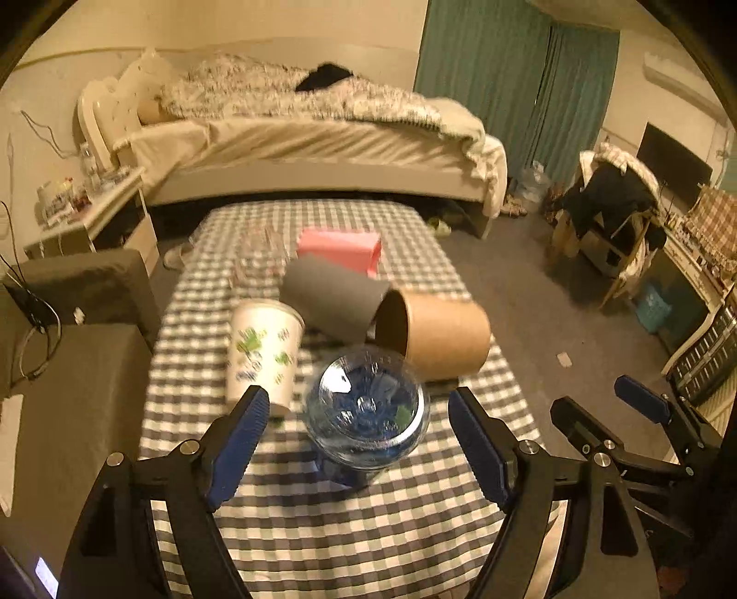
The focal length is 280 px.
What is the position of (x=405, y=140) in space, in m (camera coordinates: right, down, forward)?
(0.214, -0.791, 1.100)

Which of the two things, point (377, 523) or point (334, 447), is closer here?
point (334, 447)

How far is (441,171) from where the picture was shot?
121.6cm

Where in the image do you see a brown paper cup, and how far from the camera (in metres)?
(442, 337), 0.225 metres

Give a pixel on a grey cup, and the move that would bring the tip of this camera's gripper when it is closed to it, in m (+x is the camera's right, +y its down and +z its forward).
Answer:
[332,300], offset (-0.024, -0.049, 0.129)

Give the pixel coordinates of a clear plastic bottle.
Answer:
(366, 415)

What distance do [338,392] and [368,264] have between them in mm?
201

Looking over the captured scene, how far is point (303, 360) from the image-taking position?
27.8 centimetres

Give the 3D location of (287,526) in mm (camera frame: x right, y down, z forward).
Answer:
(-55, 163, 169)

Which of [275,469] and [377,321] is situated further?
[377,321]

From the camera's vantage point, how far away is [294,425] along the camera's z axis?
232 mm

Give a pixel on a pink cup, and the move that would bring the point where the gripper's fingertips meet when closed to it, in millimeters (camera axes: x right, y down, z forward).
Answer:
[341, 249], offset (-19, -111, 192)

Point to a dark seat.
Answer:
[78, 350]

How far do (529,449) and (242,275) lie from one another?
0.36 metres

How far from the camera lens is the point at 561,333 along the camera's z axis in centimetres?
112.2

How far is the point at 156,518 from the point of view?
144mm

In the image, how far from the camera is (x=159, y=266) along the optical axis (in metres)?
1.08

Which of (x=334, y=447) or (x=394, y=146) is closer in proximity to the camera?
(x=334, y=447)

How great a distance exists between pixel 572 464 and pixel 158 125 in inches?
63.13

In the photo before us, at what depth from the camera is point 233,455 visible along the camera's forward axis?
7.8cm

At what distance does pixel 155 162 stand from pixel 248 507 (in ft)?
4.40

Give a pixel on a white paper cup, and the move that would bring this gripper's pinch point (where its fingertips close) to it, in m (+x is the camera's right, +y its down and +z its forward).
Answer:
[265, 353], offset (-0.072, -0.005, 0.080)

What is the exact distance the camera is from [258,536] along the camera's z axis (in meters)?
0.16
